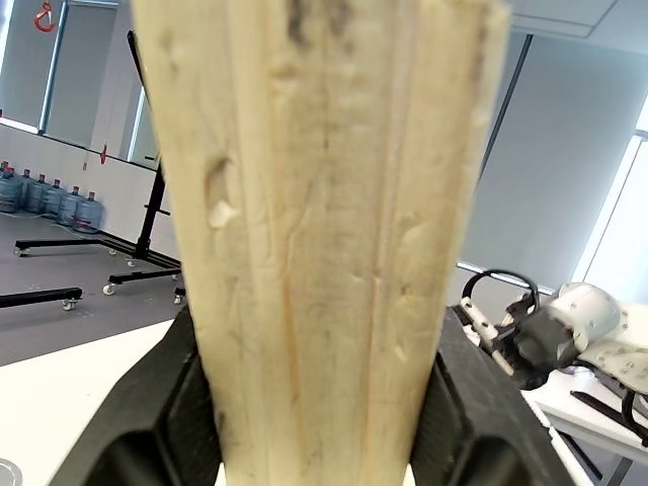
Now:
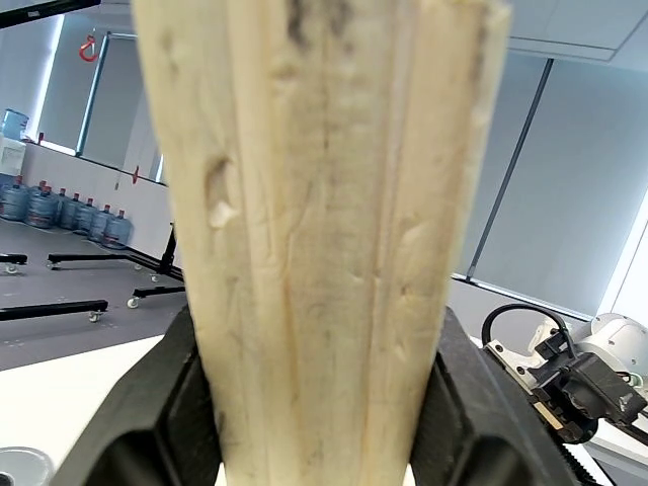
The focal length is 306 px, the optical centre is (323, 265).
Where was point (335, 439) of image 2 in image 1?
moved
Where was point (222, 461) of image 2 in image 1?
on the gripper
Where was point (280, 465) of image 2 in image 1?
moved
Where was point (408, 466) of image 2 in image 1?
on the gripper
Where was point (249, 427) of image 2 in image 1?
moved
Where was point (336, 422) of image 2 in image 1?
moved
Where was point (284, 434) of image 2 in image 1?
moved
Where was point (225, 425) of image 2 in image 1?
moved
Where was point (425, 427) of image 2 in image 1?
on the gripper
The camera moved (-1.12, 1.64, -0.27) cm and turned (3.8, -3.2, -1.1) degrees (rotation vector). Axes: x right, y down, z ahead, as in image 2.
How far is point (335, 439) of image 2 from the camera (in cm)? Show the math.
In image 1: it moved, so can't triangulate
Depth: about 6.7 cm
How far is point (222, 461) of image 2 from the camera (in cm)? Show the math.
In image 1: it moves with the camera, so can't triangulate
Depth: about 6.9 cm
